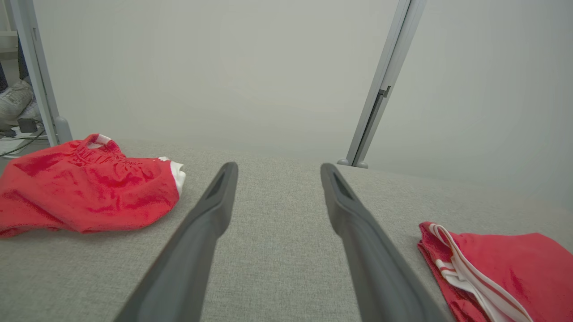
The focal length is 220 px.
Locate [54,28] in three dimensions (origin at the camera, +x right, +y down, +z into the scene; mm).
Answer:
(-682, -367, 595)

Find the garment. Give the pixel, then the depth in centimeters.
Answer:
(501,268), 21.6 centimeters

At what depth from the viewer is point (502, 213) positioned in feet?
1.242

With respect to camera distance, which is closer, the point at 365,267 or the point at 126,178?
the point at 365,267

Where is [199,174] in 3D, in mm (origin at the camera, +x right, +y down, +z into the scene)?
(-136, 34, 342)

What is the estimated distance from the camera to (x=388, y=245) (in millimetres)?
65

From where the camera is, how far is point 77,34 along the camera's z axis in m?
0.602

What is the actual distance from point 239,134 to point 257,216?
0.490 metres

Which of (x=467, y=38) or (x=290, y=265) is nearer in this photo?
(x=290, y=265)

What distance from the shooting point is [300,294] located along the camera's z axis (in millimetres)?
198

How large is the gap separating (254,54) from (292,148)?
0.316 metres

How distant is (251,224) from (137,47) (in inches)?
25.86

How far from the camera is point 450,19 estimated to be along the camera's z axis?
571 millimetres

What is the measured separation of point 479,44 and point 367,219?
2.634ft

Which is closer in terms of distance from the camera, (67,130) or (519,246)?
(519,246)

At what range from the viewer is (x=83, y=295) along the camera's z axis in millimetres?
169

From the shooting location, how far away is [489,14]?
0.558m

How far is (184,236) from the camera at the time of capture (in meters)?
0.066
